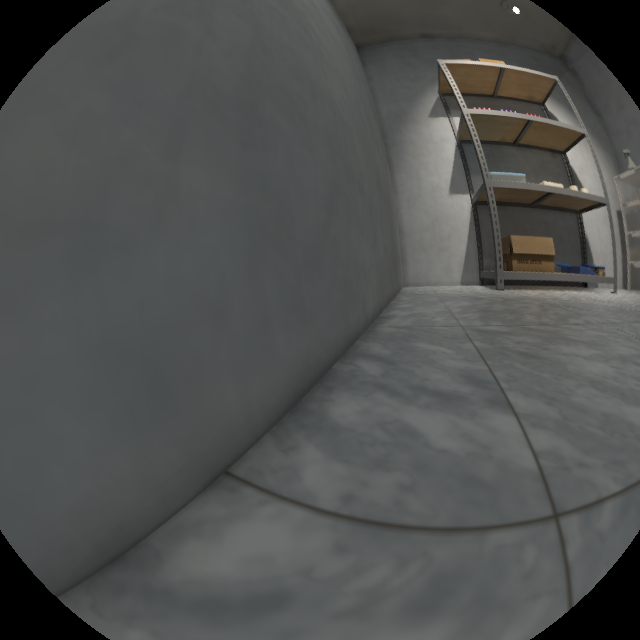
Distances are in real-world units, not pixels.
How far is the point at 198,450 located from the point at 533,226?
1.947 meters

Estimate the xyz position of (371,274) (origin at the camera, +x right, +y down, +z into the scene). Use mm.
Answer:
(116, -102, 503)

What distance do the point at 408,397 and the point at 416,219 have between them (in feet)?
5.039

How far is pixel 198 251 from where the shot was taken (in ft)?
0.353

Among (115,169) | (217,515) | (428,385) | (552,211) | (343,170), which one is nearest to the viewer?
(115,169)

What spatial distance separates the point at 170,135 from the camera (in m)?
0.076

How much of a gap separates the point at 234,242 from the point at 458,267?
5.223ft

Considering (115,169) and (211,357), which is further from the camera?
(211,357)

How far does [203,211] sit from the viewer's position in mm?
108

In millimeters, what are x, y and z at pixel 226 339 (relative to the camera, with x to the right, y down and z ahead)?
(-55, 11, 128)

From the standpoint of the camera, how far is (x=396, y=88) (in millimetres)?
1128

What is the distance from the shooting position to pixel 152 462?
7.4cm

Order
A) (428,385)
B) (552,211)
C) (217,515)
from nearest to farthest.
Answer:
(217,515) → (428,385) → (552,211)

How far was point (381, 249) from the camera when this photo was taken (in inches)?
25.98

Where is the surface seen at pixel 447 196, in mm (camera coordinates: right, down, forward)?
(874, -846, 1256)

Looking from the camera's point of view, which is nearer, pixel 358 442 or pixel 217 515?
pixel 217 515

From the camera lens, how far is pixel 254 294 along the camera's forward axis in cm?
15.1

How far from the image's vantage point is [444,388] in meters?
0.190

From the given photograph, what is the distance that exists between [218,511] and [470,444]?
6.13 inches

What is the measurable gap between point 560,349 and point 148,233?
444 mm

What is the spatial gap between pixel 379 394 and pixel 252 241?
0.168 metres

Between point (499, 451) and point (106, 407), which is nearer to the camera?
point (106, 407)

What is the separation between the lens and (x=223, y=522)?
7.7 cm
